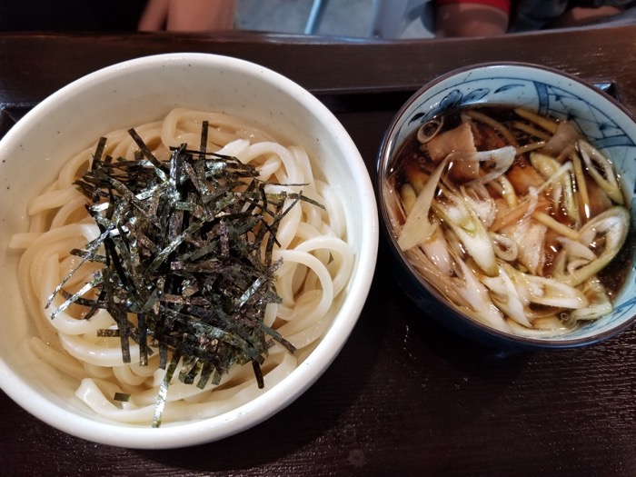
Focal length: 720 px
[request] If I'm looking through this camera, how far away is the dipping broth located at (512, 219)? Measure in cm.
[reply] 36.5 cm
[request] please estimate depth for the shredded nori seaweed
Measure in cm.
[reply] 30.6 cm
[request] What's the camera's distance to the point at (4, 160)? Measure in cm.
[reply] 31.3 cm
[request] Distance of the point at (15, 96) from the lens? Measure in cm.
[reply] 40.0 cm
